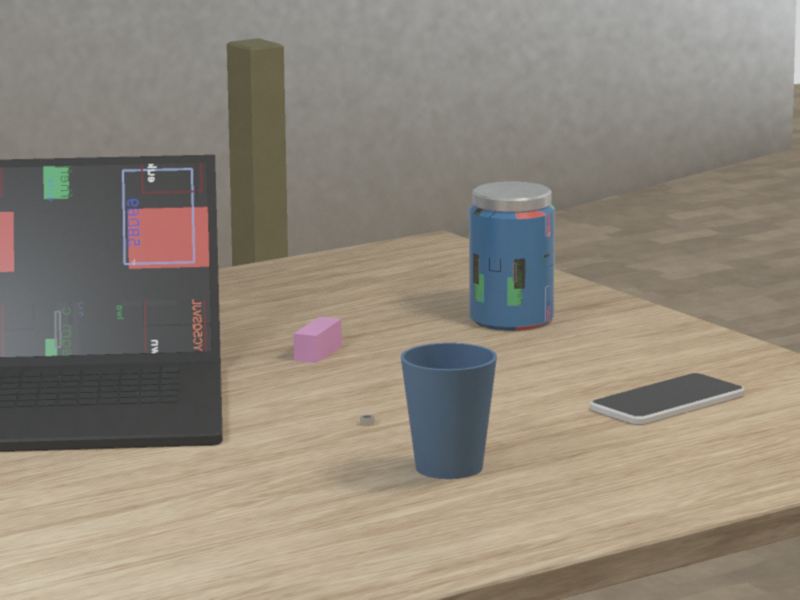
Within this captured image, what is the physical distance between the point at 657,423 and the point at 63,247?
2.032 feet

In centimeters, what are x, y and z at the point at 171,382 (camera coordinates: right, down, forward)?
(-21.8, 7.9, 262.6)

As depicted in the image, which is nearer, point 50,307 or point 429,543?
point 429,543

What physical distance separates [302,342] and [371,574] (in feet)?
1.933

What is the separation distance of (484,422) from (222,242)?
13.414 feet

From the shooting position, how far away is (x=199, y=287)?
2714 millimetres

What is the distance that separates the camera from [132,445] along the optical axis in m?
2.475

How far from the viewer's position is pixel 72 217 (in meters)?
2.724

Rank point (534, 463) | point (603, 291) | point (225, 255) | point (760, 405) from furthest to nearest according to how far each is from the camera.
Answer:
point (225, 255), point (603, 291), point (760, 405), point (534, 463)

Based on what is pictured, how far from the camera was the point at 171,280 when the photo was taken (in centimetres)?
271.4

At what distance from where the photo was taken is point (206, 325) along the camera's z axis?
2.705 m

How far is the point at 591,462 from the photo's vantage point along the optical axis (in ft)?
7.968

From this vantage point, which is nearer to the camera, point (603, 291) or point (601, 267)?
point (603, 291)

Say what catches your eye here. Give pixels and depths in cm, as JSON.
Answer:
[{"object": "block", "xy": [317, 339], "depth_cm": 272.5}, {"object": "phone", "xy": [667, 398], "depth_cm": 258.0}]

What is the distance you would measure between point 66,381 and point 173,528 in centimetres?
39.8

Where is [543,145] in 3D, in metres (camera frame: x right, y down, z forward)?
(0.376, -0.404, 7.212)

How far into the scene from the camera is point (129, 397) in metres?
2.584

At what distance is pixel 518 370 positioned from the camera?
269.9cm
